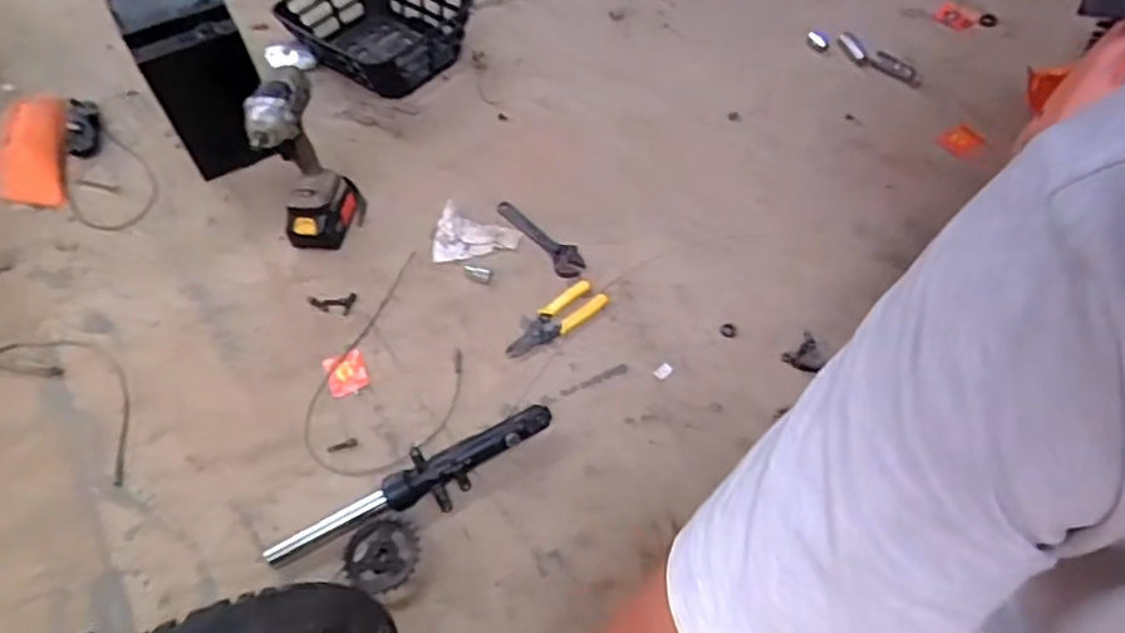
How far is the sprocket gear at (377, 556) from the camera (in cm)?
83.6
